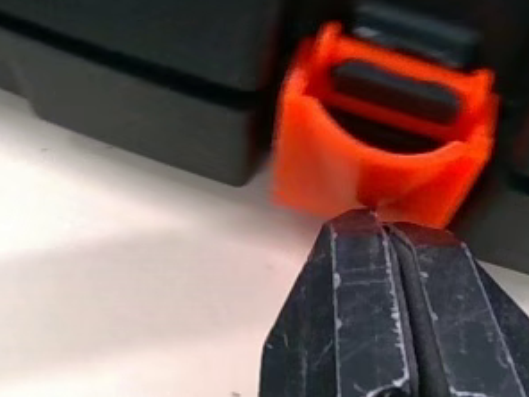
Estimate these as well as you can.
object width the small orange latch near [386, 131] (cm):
2.7
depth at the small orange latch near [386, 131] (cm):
9.3
